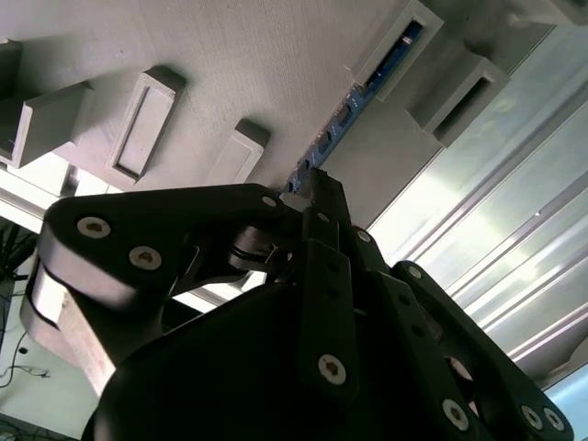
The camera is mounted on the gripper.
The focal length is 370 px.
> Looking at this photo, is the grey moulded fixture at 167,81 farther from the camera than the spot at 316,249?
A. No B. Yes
B
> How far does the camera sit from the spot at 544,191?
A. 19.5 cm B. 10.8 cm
A
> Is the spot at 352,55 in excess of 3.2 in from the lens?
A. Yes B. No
A
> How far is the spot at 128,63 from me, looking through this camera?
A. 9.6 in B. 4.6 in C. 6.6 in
C
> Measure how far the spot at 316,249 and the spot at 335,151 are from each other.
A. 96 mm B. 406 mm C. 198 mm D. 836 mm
A
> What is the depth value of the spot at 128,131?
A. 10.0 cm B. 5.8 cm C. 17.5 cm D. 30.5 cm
C
